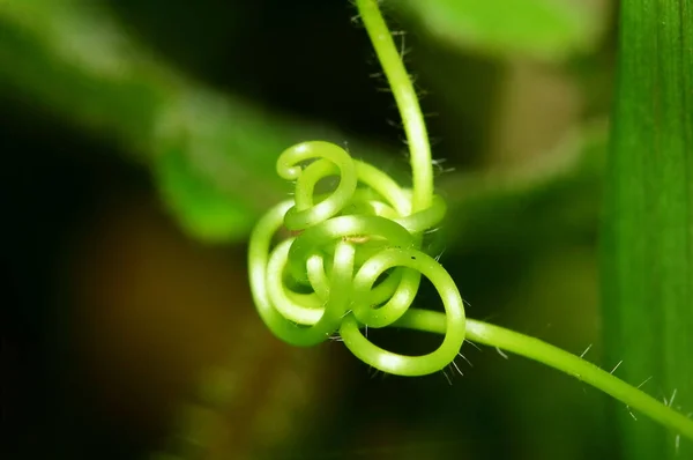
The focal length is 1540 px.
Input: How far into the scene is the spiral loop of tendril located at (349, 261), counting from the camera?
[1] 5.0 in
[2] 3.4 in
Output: 2
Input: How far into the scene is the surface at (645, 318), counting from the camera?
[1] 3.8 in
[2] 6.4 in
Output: 1
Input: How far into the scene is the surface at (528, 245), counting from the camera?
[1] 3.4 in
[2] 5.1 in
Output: 2
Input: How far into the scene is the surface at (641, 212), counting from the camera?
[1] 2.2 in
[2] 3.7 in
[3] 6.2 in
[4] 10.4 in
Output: 2
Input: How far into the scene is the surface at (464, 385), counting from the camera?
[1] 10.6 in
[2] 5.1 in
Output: 2
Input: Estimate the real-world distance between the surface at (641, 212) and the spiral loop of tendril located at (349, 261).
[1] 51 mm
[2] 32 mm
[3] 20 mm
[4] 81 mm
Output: 3
